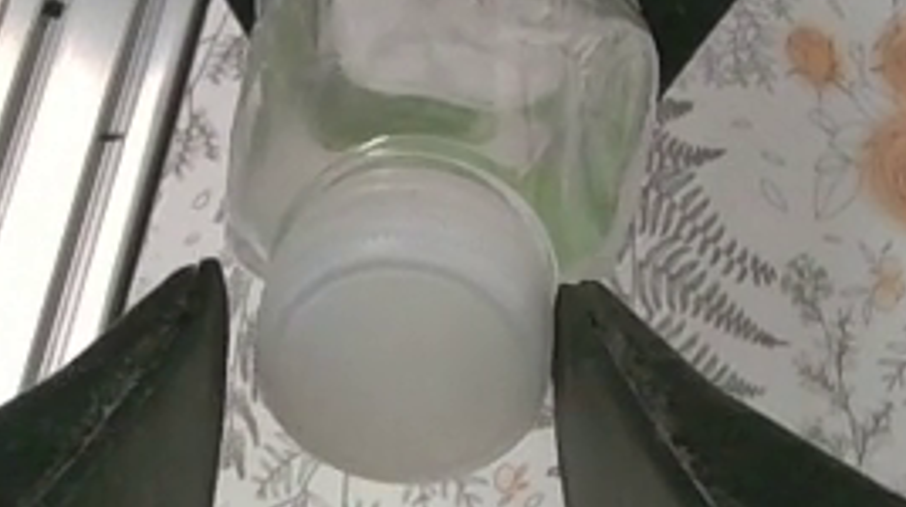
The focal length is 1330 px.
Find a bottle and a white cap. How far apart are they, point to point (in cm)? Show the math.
Bottle: pixel (451, 59), depth ≈ 17.2 cm
White cap: pixel (407, 302), depth ≈ 14.0 cm
Difference in the image plane ≈ 2.8 cm
Depth difference = 17.2 - 14.0 = 3.2 cm
Straight-line distance = √(difference in the image plane² + depth difference²) = √(2.8² + 3.2²) = 4.3 cm
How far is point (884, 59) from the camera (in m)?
0.475
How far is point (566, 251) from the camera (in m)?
0.179
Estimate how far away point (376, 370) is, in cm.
14.2
